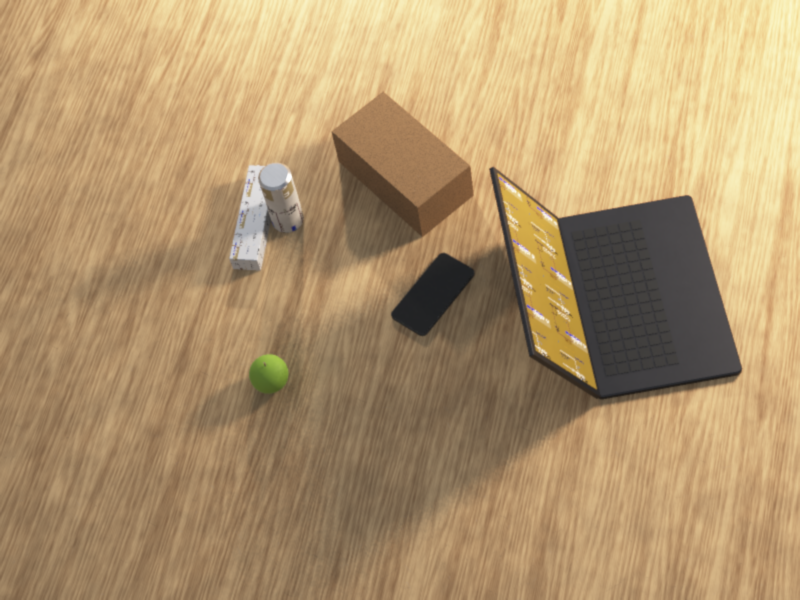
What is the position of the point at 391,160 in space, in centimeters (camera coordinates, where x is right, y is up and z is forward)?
(-1.4, 22.5, 244.3)

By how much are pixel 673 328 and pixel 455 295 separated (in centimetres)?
34.4

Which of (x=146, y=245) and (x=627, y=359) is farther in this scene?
(x=146, y=245)

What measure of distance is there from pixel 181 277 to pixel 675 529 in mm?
890

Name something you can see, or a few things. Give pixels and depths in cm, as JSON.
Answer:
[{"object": "box", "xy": [251, 225], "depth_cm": 247.6}, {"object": "laptop", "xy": [617, 293], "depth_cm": 236.5}]

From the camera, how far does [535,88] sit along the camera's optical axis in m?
2.594

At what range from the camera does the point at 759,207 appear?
243.0 centimetres

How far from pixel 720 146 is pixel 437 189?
48.3cm

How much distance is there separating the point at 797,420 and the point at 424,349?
22.54 inches

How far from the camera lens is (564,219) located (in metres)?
2.443

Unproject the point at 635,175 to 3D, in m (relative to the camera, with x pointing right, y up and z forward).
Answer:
(0.386, 0.204, 2.485)

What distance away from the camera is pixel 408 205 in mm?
2419

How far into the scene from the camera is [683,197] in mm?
2440

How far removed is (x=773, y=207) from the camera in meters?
2.428

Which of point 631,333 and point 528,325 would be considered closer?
point 528,325

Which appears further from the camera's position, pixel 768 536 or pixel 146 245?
pixel 146 245

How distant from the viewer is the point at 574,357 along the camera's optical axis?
7.398 feet

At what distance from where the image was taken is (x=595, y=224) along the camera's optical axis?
7.981 feet
